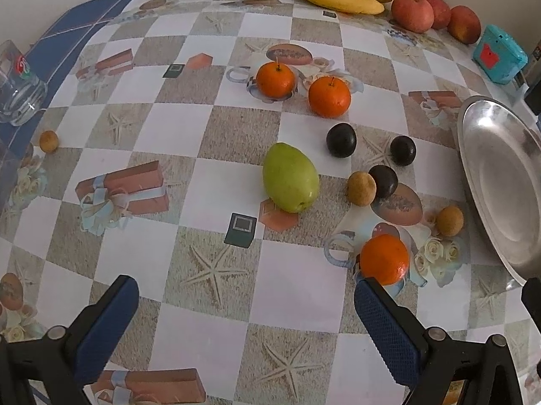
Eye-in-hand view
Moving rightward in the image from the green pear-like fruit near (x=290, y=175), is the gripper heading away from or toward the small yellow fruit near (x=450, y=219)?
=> Toward.
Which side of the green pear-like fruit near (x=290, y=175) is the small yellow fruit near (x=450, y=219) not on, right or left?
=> Left.
